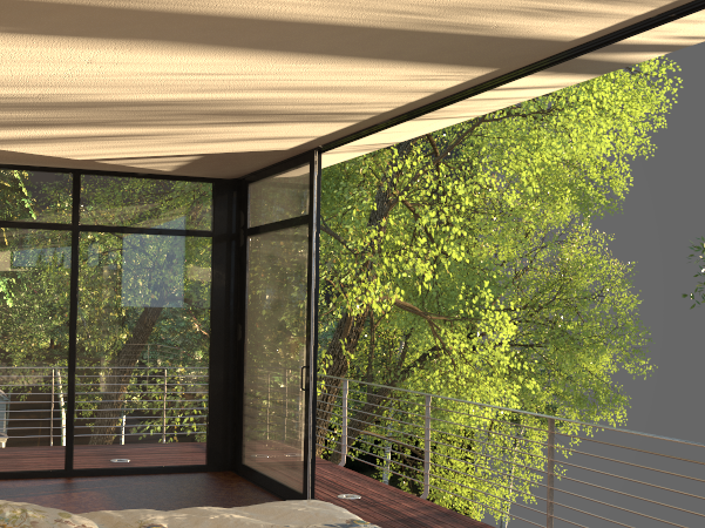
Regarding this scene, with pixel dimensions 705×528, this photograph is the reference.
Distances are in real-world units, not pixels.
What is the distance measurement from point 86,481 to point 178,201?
240 cm

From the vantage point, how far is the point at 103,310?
8414mm

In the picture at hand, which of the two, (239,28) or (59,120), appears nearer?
(239,28)

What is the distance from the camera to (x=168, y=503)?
7233 millimetres

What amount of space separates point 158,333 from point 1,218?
1.56 m

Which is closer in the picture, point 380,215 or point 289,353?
point 289,353

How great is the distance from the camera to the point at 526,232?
21.3 meters

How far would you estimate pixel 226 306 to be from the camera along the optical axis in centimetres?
880

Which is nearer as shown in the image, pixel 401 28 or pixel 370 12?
pixel 370 12

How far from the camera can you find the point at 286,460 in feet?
24.5

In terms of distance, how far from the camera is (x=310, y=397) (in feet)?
23.2

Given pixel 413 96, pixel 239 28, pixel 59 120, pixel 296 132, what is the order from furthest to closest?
pixel 296 132, pixel 413 96, pixel 59 120, pixel 239 28

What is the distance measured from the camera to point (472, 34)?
373cm

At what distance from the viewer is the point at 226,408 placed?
28.8 ft

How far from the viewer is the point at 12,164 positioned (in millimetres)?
8172

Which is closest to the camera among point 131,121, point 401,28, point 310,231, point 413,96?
point 401,28

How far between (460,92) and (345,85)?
88cm

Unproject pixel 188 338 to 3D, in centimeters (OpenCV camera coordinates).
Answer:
(-138, 63, 867)

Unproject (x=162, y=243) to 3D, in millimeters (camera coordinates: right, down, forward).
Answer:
(-1588, -171, 8619)

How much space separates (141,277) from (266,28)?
5.60 m

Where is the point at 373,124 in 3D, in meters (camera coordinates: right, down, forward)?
(0.12, -0.83, 6.18)

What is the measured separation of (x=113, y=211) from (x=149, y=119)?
3.83m

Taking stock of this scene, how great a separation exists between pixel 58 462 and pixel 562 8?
20.2ft
